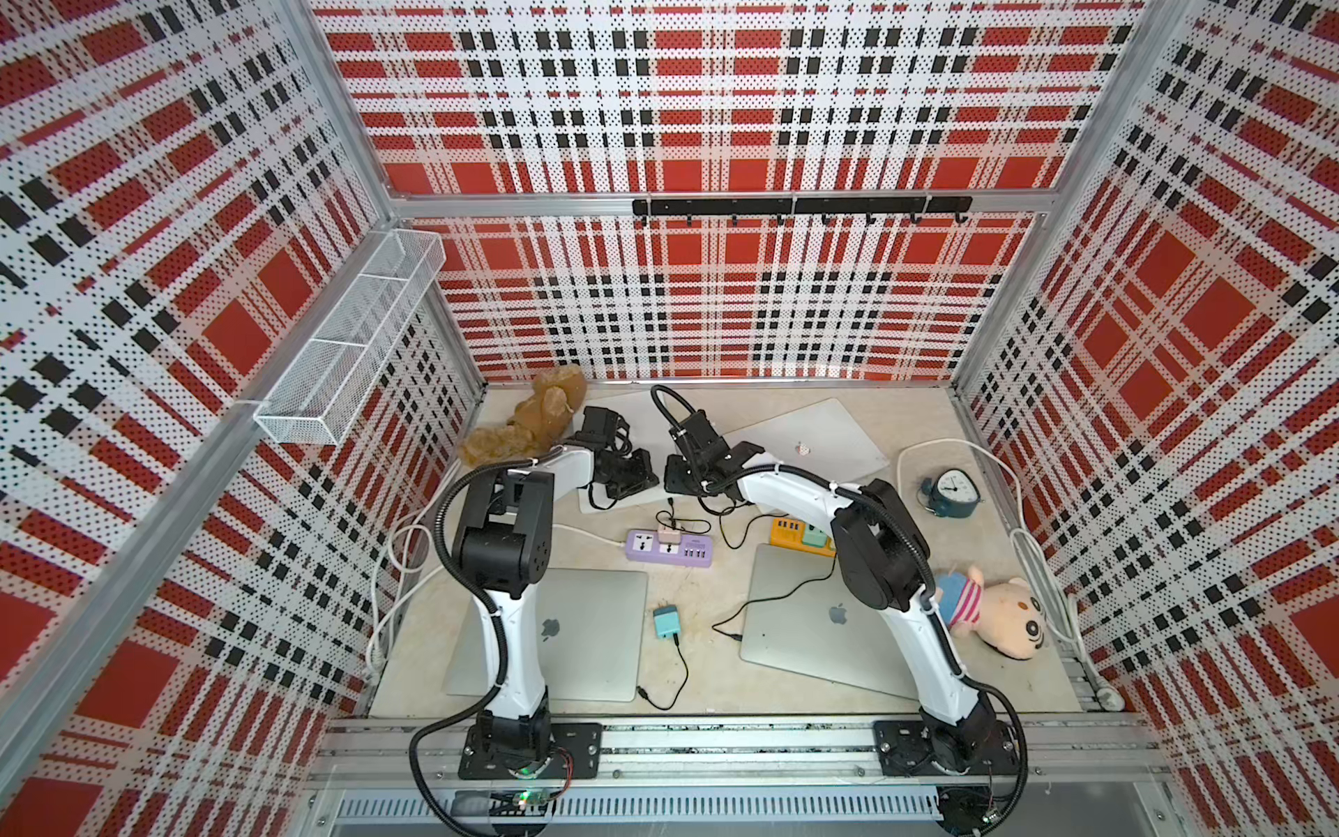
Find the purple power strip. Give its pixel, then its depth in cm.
(642, 545), 93.6 cm
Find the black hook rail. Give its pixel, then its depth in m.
(731, 208), 0.897 m
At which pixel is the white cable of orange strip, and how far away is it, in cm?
(945, 439), 112.1 cm
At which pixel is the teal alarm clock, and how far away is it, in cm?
(952, 492), 98.7 cm
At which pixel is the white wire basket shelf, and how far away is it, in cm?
(323, 392), 70.3 cm
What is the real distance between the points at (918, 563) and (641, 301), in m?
0.78
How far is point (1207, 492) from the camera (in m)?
0.68
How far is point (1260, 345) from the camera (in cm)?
60.7
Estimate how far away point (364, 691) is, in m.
0.85
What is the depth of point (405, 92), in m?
0.79
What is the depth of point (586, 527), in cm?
99.0
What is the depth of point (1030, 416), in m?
1.03
